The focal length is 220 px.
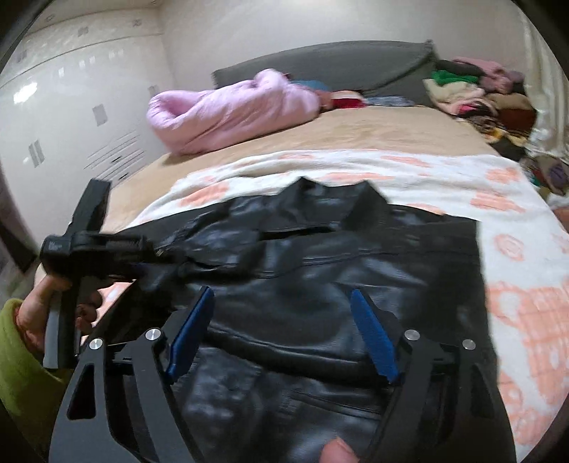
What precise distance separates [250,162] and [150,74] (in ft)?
8.361

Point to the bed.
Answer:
(373, 132)

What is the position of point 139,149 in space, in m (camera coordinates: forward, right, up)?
(1.912, -1.595, 0.942)

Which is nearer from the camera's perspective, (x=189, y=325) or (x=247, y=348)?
(x=189, y=325)

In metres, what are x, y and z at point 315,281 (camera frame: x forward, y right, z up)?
(0.206, 0.031, -0.046)

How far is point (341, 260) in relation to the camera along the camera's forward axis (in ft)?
0.724

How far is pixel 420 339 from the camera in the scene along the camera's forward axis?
66 millimetres

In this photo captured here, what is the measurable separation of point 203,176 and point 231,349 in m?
0.565

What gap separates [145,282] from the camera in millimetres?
230

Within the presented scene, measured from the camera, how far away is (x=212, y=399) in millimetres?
138

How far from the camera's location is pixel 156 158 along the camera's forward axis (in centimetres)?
213.6

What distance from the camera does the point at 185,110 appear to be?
0.965 meters

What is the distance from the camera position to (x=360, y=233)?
0.796 ft

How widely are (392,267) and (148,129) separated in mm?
2712

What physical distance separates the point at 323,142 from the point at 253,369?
0.694m

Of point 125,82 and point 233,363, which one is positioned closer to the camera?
point 233,363

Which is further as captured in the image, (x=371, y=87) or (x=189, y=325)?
(x=371, y=87)

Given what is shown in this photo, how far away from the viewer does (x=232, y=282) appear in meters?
0.227

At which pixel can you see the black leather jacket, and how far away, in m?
(320, 256), 0.231 m
